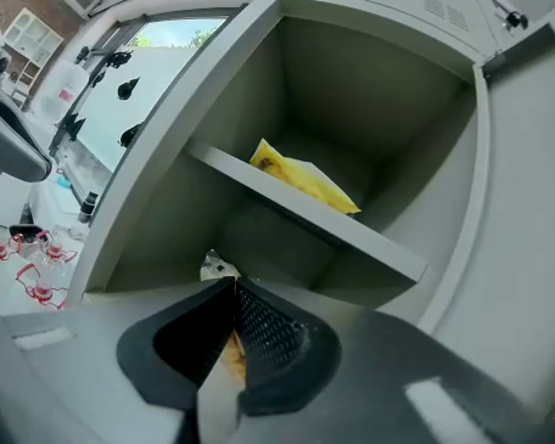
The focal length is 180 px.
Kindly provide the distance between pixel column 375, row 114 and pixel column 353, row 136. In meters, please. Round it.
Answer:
about 0.11 m
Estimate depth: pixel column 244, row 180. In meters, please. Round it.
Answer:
about 0.18 m
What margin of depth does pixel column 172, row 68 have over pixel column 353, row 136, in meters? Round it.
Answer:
about 0.57 m
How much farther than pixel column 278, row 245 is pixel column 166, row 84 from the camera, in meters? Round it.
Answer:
about 0.45 m
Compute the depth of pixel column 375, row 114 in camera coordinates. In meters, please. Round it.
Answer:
about 0.30 m
